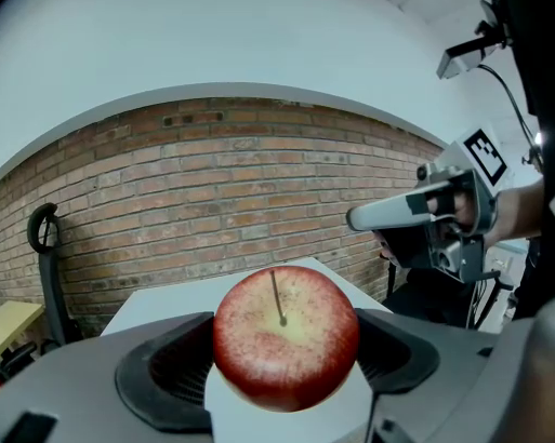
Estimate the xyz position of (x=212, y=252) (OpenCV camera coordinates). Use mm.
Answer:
(-247, 114, 593)

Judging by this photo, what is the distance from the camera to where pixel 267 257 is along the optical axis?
65.8cm

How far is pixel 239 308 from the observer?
6.7cm

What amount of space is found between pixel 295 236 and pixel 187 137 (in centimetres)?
56.5

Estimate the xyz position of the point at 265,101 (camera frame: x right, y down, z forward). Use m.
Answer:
(-0.050, -0.482, 0.582)

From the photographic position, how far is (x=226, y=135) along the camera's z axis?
56.3cm

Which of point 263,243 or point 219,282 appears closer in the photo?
point 219,282

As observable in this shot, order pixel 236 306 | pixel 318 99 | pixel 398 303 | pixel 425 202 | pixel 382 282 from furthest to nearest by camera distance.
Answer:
1. pixel 382 282
2. pixel 398 303
3. pixel 318 99
4. pixel 425 202
5. pixel 236 306

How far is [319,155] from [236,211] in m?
0.427

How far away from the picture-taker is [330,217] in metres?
0.730

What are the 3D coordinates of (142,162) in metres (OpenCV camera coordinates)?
(-0.478, -0.219, 0.481)

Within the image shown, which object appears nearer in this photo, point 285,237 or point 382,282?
point 285,237

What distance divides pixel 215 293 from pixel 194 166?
0.447 metres

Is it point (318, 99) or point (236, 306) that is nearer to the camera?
point (236, 306)

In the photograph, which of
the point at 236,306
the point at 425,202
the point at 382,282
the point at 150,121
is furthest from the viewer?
the point at 382,282

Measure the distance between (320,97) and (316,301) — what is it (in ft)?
2.353

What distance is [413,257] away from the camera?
6.00 inches

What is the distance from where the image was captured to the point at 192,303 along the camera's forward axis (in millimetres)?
444

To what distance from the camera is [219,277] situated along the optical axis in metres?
0.604

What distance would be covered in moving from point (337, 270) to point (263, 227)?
17.59 inches

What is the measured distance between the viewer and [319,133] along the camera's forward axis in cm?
67.1

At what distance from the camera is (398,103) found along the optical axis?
0.632 meters

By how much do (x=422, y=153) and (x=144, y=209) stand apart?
167.9 cm
